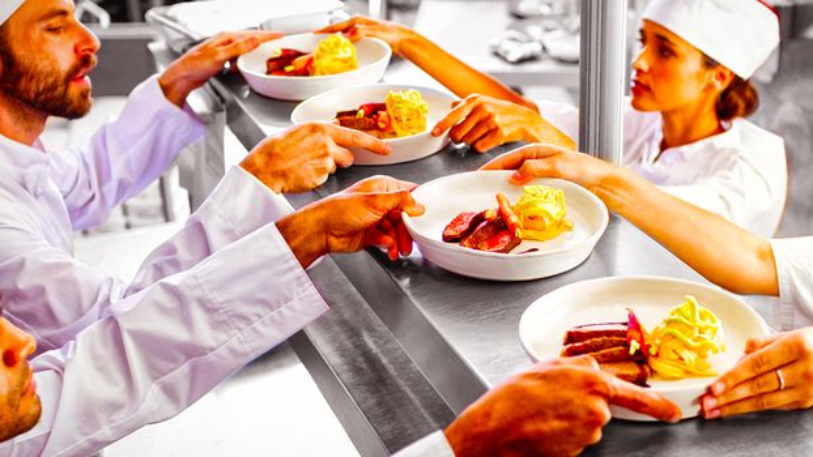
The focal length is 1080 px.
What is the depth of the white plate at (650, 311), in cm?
140.4
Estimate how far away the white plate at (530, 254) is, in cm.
162.6
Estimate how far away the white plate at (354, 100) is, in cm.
224.6
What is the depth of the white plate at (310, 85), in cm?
238.1
